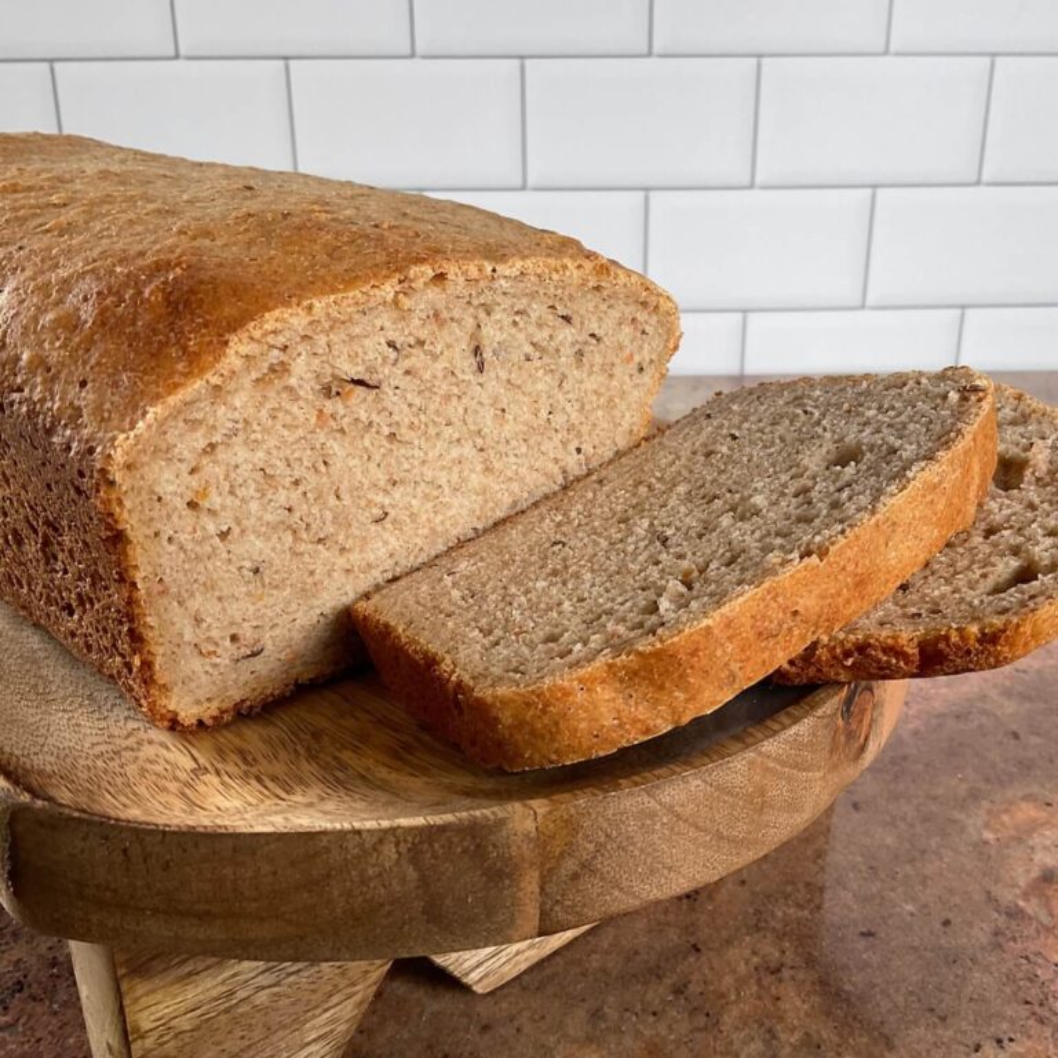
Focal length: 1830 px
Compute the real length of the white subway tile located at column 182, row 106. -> About 0.5 ft.
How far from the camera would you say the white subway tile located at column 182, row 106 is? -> About 4.0 ft.
